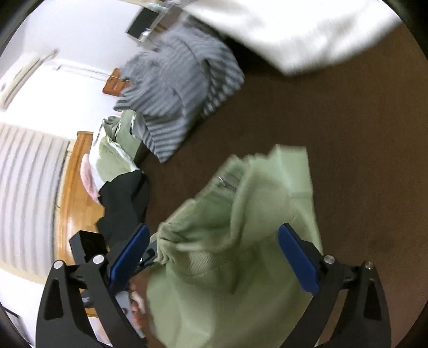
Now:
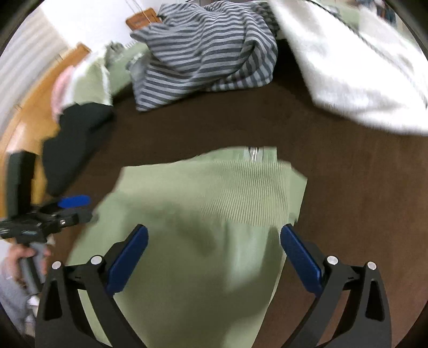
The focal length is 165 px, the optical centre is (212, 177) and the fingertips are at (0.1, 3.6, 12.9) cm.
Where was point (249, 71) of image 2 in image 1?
[221, 81]
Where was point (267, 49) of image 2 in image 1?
[221, 54]
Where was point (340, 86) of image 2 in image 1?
[293, 43]
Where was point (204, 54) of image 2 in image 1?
[178, 92]
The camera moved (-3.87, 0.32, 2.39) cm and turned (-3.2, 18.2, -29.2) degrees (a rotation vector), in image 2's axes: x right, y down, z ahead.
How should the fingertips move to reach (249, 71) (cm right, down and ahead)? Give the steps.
In image 1: (221, 81)
Lens distortion: noticeable, but triangulation still works here
With the camera's turn undone = (221, 81) rotated by (3.2, -18.2, 29.2) degrees = (219, 74)
Shift in x = 219 - 249 = -30 px
Pixels from centre = 219 - 212 = 7 px
Depth = (focal length * move right - pixels from centre * move ahead) / shift = (165 * (-3.87) - 7 * 2.39) / (-30) = (-638.55 - 16.73) / (-30) = -655.28 / (-30) = 21.8 cm
Right of the camera ≈ 6.0 cm
Down from the camera ≈ -16.9 cm
Offset = (right, down, depth) - fingertips = (6.0, -16.9, 21.8) - (0.1, 3.6, 12.9) = (5.9, -20.5, 8.9) cm
Between the fingers? no
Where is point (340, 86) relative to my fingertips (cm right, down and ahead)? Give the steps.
In image 1: (293, 43)
Lens distortion: too large to triangulate
Estimated depth ≈ 13.7 cm
Right of the camera ≈ 16.3 cm
Down from the camera ≈ -11.7 cm
Offset = (right, down, depth) - fingertips = (16.3, -11.7, 13.7) - (0.1, 3.6, 12.9) = (16.2, -15.3, 0.8) cm
Between the fingers? no
